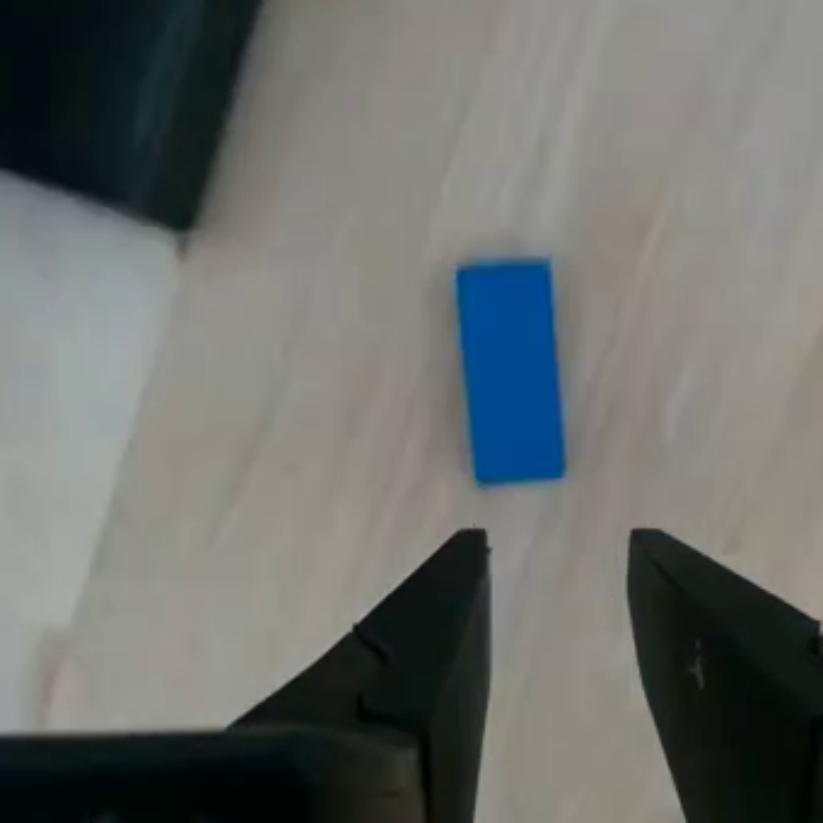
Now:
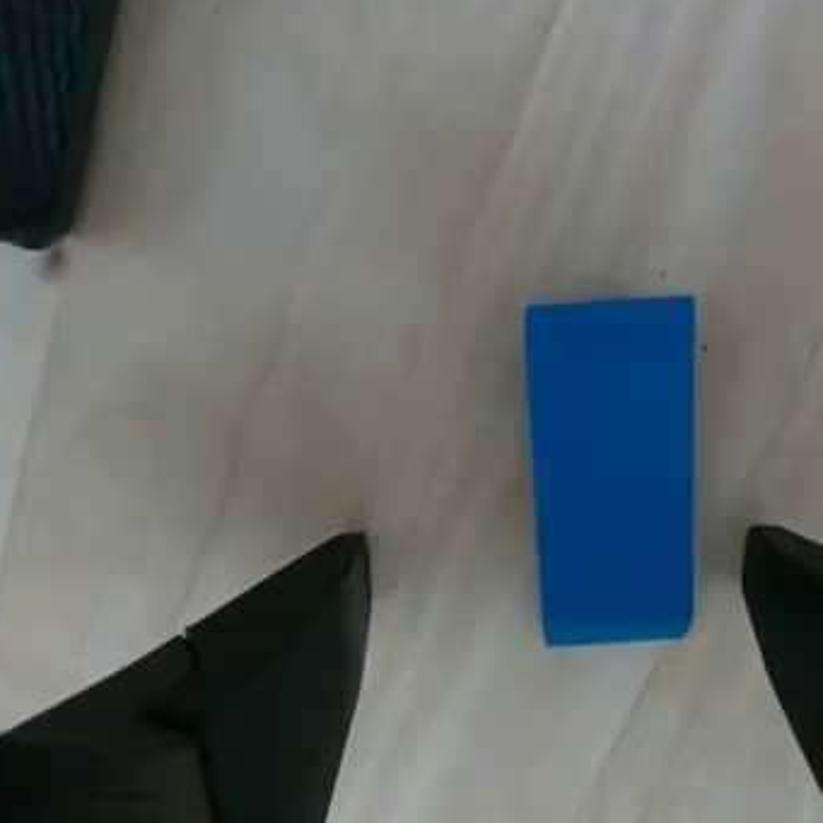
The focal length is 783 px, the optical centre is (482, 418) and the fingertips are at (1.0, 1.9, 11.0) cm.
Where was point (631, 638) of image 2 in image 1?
[529, 478]
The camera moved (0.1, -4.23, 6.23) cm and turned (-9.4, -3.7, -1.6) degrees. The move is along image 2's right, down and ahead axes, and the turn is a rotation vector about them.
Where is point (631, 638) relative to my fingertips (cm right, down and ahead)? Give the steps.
Same point in image 1: (529, 478)
Lens distortion: small
Corrected for the turn = (529, 478) rotated by (9.4, 3.7, 1.6) degrees = (580, 351)
Parallax in y = 351 - 638 = -287 px
Pixels from centre = 351 - 418 = -67 px
Depth = (focal length * move down - pixels from centre * move ahead) / parallax = (783 * (-4.23) - (-67) * 6.23) / (-287) = (-3312.09 - (-417.41)) / (-287) = -2894.68 / (-287) = 10.1 cm
Right of the camera = (x - centre x) * depth / focal length = (631 - 482) * 10.1 / 783 = 1.9 cm
Down from the camera = (y - centre y) * depth / focal length = (638 - 418) * 10.1 / 783 = 2.8 cm
From the fingertips = (right, down, depth) - fingertips = (1.9, 2.8, 10.1) - (1.0, 1.9, 11.0) = (0.9, 0.9, -0.9) cm
Between the fingers? yes
